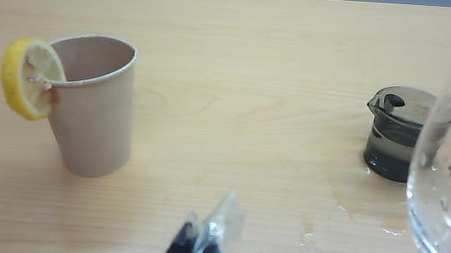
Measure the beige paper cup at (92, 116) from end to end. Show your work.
True span ~ 11.2 cm
Opposite edges: (90, 176), (95, 36)
Apparent span = sqrt((95 - 90)**2 + (176 - 36)**2) = 140 px
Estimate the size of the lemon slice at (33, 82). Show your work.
True span ~ 5.1 cm
Opposite edges: (24, 38), (41, 118)
Apparent span = sqrt((41 - 24)**2 + (118 - 38)**2) = 82 px
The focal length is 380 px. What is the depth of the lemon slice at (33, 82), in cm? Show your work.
Depth = focal length * true span / apparent span = 380 * 5.1 / 82 = 23.6 cm
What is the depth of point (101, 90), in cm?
26.2
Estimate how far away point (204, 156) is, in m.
0.33
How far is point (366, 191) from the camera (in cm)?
30.9
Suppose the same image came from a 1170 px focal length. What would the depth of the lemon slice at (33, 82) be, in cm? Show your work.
Depth = focal length * true span / apparent span = 1170 * 5.1 / 82 = 72.8 cm
